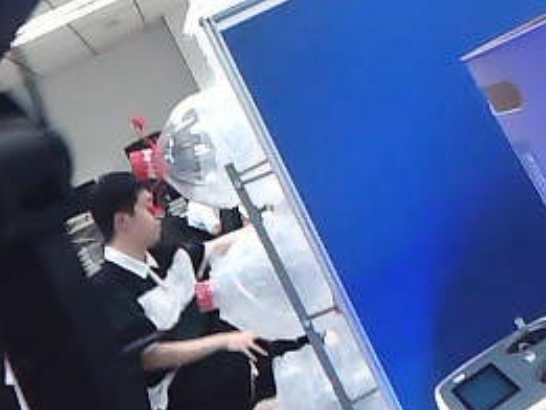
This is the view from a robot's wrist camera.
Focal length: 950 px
Of the surface at 243,212 and the surface at 91,333, the camera is farther from the surface at 243,212.
Comparing the surface at 540,333 and the surface at 153,176, the smaller distance from the camera belongs to the surface at 540,333.
Measured in 3D, the distance from the surface at 153,176 to the surface at 243,212 is 0.27 metres.
The surface at 111,120 lies at a distance from the surface at 540,333 of about 4.17 metres.
The surface at 88,40 is at a depth of 4.85 metres.
Straight-line distance, the surface at 84,44 to the surface at 88,40: 0.03 metres.
The z-distance from the camera to the surface at 111,120 is 4.83 metres.
From where the picture was taken, the surface at 84,44 is about 4.84 metres away.
